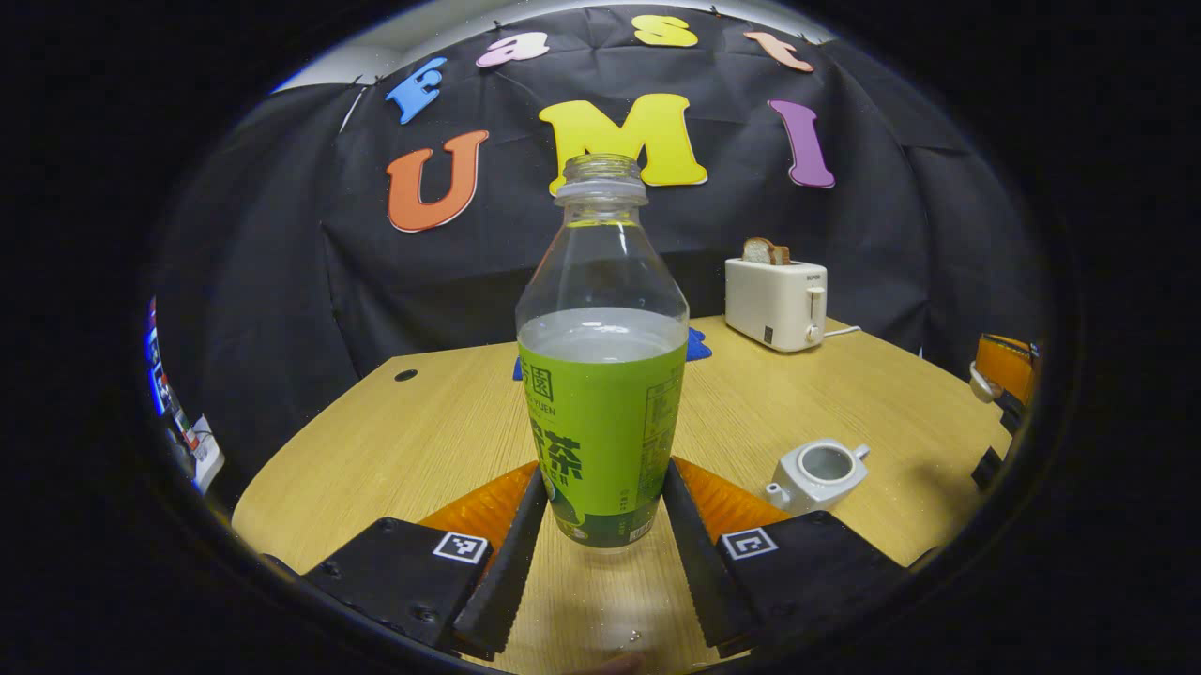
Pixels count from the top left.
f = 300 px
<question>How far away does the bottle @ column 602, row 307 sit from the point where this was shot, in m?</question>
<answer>about 0.084 m</answer>
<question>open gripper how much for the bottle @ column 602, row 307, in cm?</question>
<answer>about 5.3 cm</answer>
